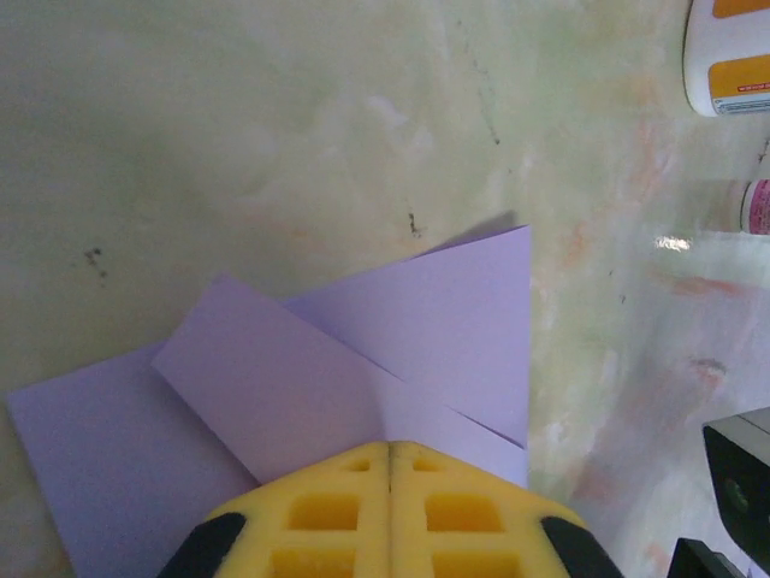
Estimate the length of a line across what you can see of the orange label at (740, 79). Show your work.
Actual size ~ 1.1 cm
Edges: (738, 60), (743, 93)
Apparent size = sqrt((743 - 738)**2 + (93 - 60)**2) = 33 px
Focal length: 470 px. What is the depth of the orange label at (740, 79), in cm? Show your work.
Distance from the camera = focal length * actual size / apparent size = 470 * 1.1 / 33 = 15.7 cm
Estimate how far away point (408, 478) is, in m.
0.074
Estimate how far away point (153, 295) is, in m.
0.061
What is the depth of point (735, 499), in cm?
14.2
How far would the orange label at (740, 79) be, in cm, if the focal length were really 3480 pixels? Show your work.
Distance from the camera = focal length * actual size / apparent size = 3480 * 1.1 / 33 = 116.0 cm
